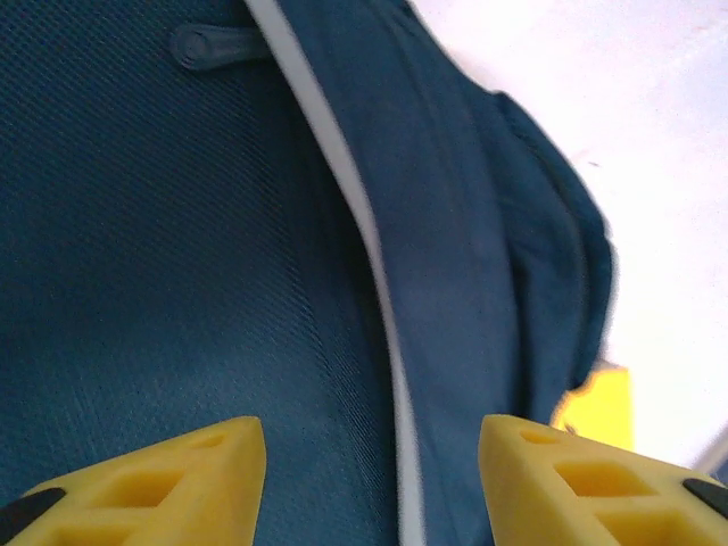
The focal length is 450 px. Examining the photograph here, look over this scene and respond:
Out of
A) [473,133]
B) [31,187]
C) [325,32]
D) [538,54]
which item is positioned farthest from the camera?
[538,54]

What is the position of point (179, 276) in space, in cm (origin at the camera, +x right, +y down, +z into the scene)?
(-5.2, 0.1, 12.6)

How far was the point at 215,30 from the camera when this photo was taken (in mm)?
129

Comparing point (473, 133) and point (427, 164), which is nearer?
point (427, 164)

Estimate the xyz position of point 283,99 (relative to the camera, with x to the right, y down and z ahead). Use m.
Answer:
(-0.025, -0.053, 0.137)

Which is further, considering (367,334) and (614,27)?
(614,27)

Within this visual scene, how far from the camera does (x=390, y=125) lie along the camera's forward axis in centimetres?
14.9

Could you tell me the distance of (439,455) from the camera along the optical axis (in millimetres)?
155

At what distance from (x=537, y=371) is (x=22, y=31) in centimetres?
20.4

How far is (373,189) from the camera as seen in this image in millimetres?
146

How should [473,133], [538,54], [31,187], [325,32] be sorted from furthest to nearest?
[538,54], [473,133], [325,32], [31,187]

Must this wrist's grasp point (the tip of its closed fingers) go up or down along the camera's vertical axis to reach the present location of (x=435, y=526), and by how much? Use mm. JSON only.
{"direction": "down", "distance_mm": 52}

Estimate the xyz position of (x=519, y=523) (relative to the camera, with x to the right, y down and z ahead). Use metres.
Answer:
(0.025, 0.041, 0.072)

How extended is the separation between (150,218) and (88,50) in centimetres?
4.7

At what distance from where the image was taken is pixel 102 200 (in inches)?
4.70

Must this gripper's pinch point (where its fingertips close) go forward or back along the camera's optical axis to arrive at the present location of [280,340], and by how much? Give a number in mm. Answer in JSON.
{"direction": "forward", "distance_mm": 41}

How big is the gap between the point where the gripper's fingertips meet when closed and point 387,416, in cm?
5.5

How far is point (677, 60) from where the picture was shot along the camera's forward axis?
326 millimetres

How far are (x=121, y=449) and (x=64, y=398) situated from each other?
2.0 cm

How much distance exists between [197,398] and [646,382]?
304 millimetres

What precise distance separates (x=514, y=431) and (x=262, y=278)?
0.272ft

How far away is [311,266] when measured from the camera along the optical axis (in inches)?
5.46

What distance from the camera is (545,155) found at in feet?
0.66

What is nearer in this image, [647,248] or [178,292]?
[178,292]

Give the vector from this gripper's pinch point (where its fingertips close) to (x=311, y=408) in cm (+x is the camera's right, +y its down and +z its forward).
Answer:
(-1.8, 0.7, 4.4)

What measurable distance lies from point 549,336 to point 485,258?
0.05m

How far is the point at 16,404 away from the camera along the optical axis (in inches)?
4.29
